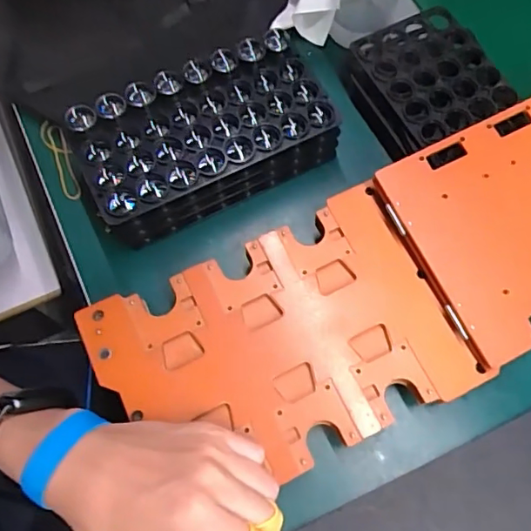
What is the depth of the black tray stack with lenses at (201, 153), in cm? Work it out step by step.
Endpoints: (86, 190), (326, 94)
Physical span ≈ 20.9 cm
Apparent span = √((326 − 86)² + (190 − 94)²) = 258 px
Focal length ≈ 530 px
Depth = focal length × physical span / apparent span = 530 × 20.9 / 258 = 42.9 cm
